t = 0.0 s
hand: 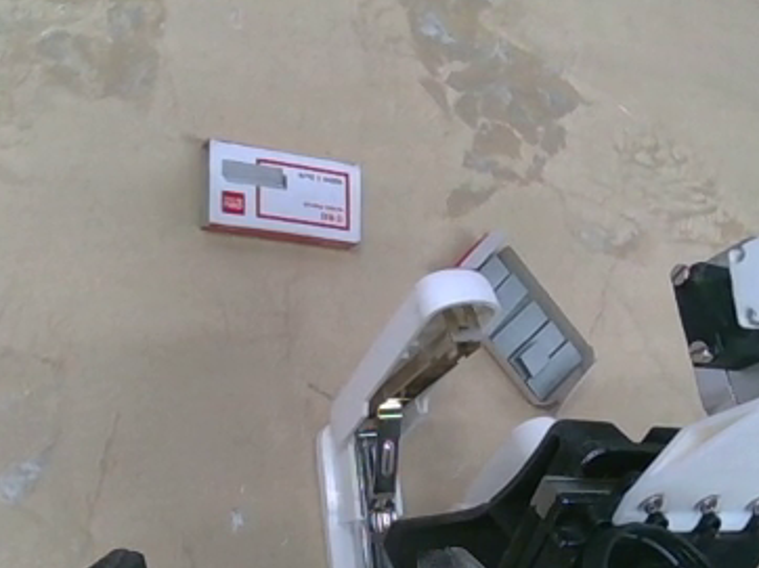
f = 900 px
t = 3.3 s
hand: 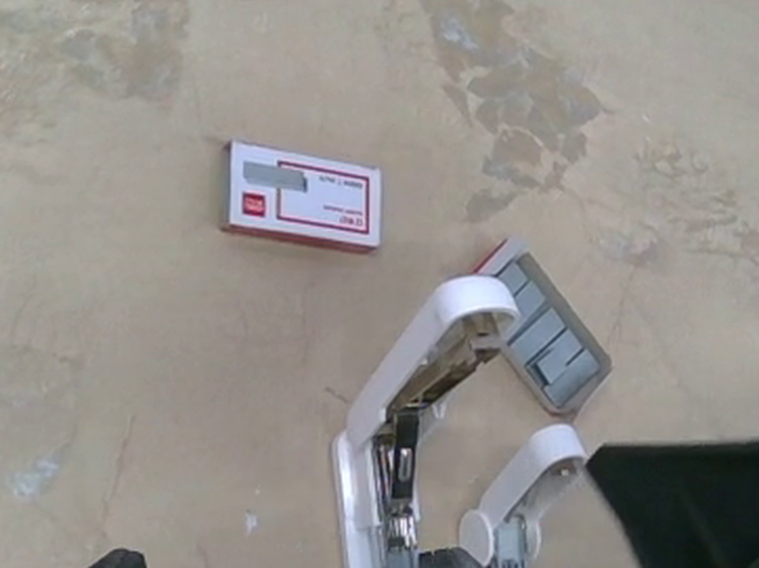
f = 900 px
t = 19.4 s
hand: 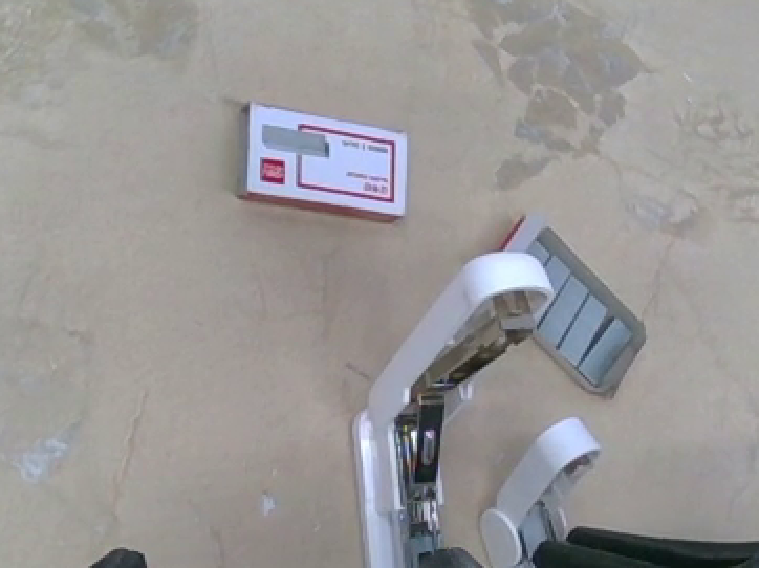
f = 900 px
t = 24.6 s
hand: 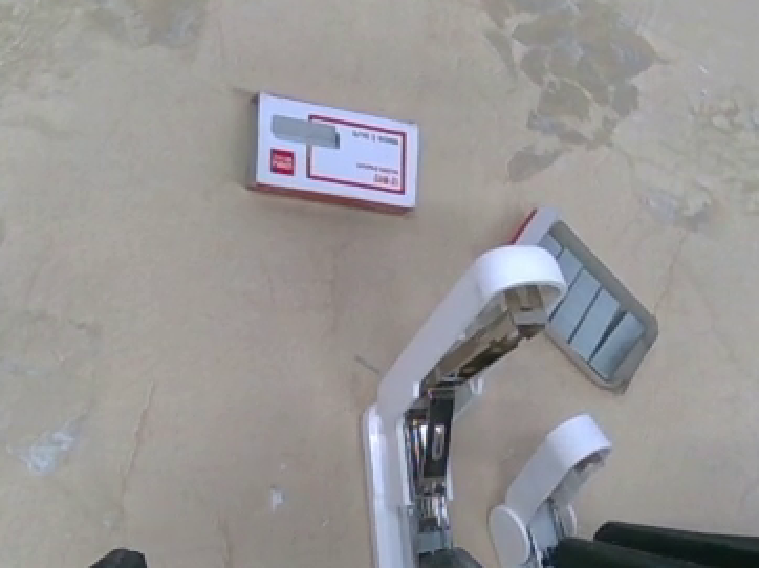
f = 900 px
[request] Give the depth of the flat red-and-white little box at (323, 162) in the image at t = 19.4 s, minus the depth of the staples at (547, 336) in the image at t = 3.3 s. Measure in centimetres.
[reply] -7.4 cm
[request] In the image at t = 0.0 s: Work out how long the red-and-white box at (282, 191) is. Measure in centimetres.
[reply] 6.9 cm
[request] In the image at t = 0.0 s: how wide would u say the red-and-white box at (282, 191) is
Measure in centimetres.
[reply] 3.8 cm
